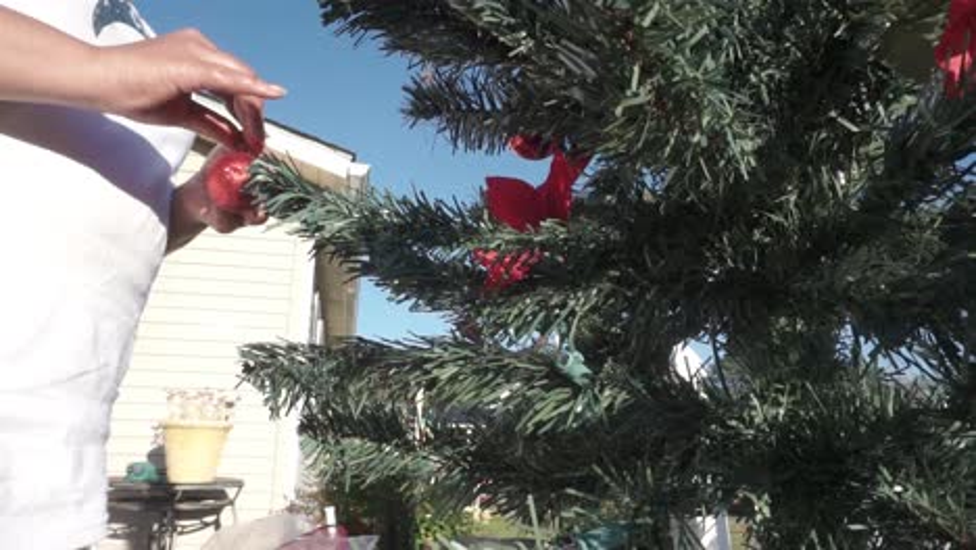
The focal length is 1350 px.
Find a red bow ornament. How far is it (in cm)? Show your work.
Position in the image: (528, 207)
Endpoints: (491, 288), (555, 146)
Size in the image = sqrt((555 - 491)^2 + (288 - 146)^2) = 156 px
Physical size: about 15.0 cm
Depth = focal length * physical size / size in the image = 1350 * 15.0 / 156 = 129.8 cm
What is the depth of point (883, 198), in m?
1.057
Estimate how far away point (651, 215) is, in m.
1.191
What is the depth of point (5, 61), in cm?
120.1
